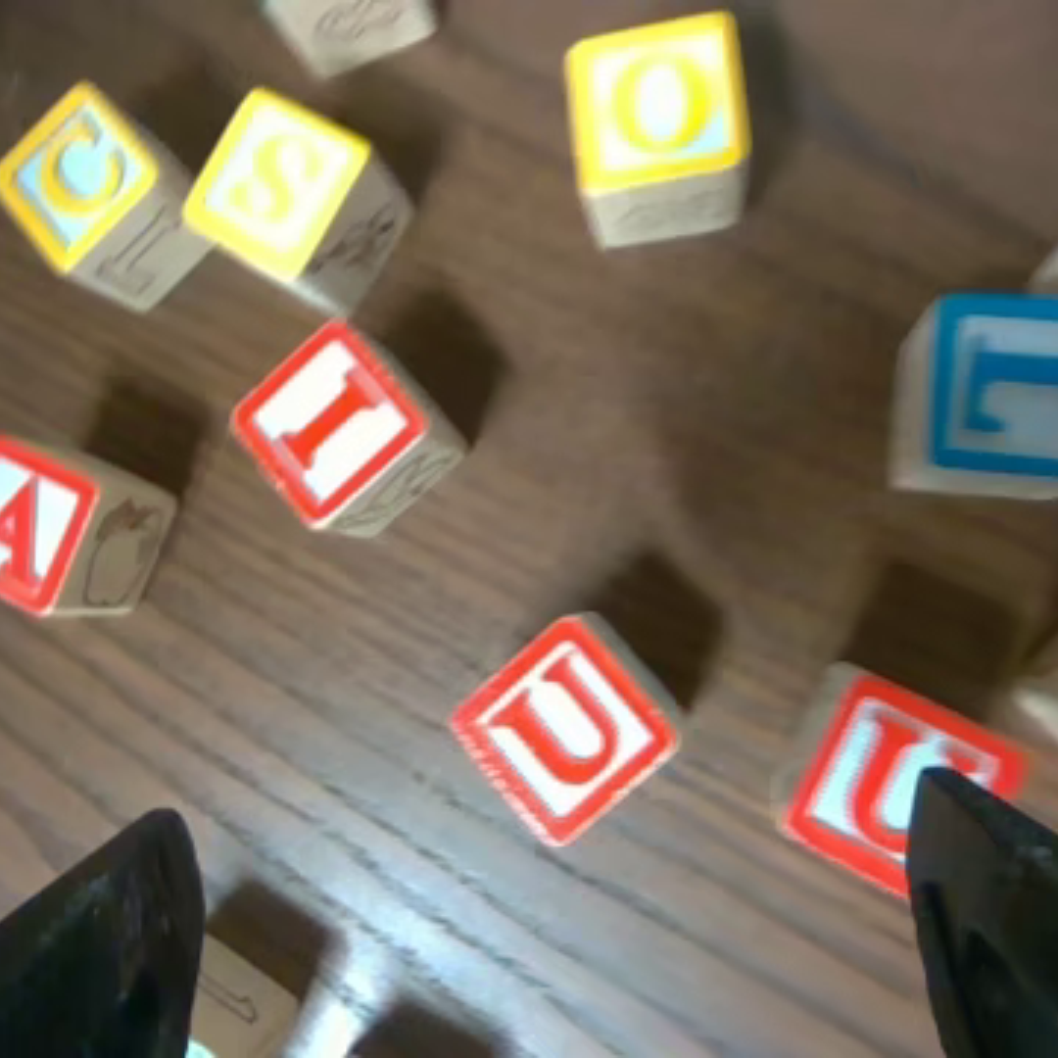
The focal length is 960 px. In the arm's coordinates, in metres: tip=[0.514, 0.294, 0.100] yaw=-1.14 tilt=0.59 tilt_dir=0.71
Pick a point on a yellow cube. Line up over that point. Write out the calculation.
Yellow cube: pixel (656, 74)
Spot straight below the gripper: (602, 783)
Offset right in the picture: about 0.012 m
Offset up in the picture: about 0.127 m
Picture right, in the arm's axes = (cos(yaw), sin(yaw)) = (cos(-1.14), sin(-1.14)) = (0.418, -0.909)
Picture up, in the arm's axes = (-sin(yaw), cos(yaw)) = (0.909, 0.418)
Move = offset right * picture right + offset up * picture up = 0.012 * (0.418, -0.909) + 0.127 * (0.909, 0.418) = (0.120, 0.042) m
New position = tip + move = (0.514, 0.294) + (0.120, 0.042) = (0.634, 0.336) m
Length of the move = sqrt(0.120^2 + 0.042^2) = 0.127 m
Already lined up (within 0.02 m)? 0.127 >= 0.02, so no
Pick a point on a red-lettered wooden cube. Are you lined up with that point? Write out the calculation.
Red-lettered wooden cube: pixel (565, 730)
Spot straight below the gripper: (602, 783)
Offset right in the picture: about -0.007 m
Offset up in the picture: about 0.010 m
Picture right, in the arm's axes = (cos(yaw), sin(yaw)) = (cos(-1.14), sin(-1.14)) = (0.418, -0.909)
Picture up, in the arm's axes = (-sin(yaw), cos(yaw)) = (0.909, 0.418)
Move = offset right * picture right + offset up * picture up = -0.007 * (0.418, -0.909) + 0.010 * (0.909, 0.418) = (0.006, 0.011) m
New position = tip + move = (0.514, 0.294) + (0.006, 0.011) = (0.520, 0.305) m
Length of the move = sqrt(0.006^2 + 0.011^2) = 0.013 m
Lined up (within 0.02 m)? 0.013 < 0.02, so yes
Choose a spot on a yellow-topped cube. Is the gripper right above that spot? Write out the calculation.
Yellow-topped cube: pixel (86, 180)
Spot straight below the gripper: (602, 783)
Offset right in the picture: about -0.105 m
Offset up in the picture: about 0.117 m
Picture right, in the arm's axes = (cos(yaw), sin(yaw)) = (cos(-1.14), sin(-1.14)) = (0.418, -0.909)
Picture up, in the arm's axes = (-sin(yaw), cos(yaw)) = (0.909, 0.418)
Move = offset right * picture right + offset up * picture up = -0.105 * (0.418, -0.909) + 0.117 * (0.909, 0.418) = (0.062, 0.144) m
New position = tip + move = (0.514, 0.294) + (0.062, 0.144) = (0.576, 0.438) m
Length of the move = sqrt(0.062^2 + 0.144^2) = 0.157 m
Lined up (within 0.02 m)? 0.157 >= 0.02, so no
